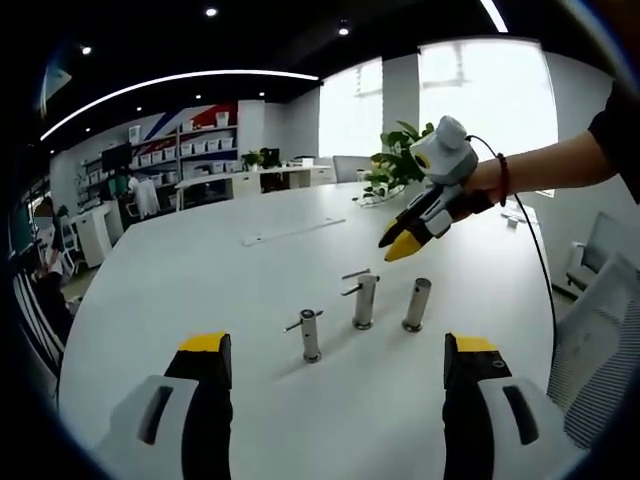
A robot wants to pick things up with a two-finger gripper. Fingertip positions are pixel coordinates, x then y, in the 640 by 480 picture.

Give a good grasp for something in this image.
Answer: [[409, 291], [426, 319]]

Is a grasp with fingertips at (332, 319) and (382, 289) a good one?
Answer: Yes

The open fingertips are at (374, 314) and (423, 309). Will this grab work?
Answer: No

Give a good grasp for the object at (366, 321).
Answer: [[334, 304], [384, 300]]

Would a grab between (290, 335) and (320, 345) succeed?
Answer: Yes

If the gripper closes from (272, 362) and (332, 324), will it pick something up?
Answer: Yes

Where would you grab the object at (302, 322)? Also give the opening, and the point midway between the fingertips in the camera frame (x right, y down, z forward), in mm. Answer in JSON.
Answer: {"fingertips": [[299, 330], [319, 345]], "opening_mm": 27, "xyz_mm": [-21, 87, 181]}

